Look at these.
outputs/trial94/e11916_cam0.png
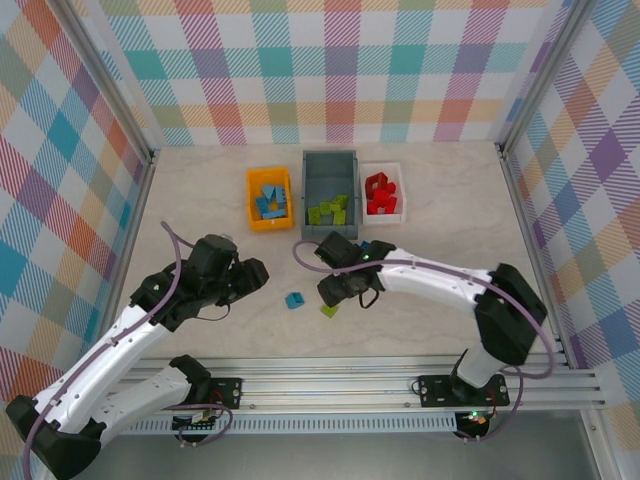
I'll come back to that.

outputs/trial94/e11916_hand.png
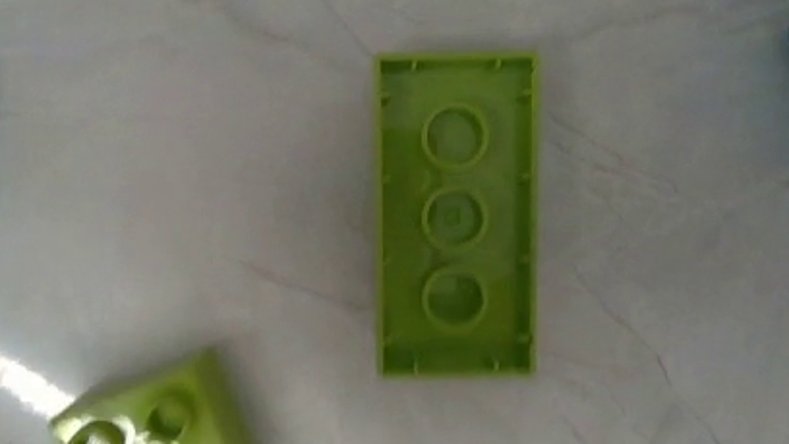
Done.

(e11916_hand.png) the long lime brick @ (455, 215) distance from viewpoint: 15.1cm
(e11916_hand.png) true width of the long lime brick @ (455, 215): 3.0cm
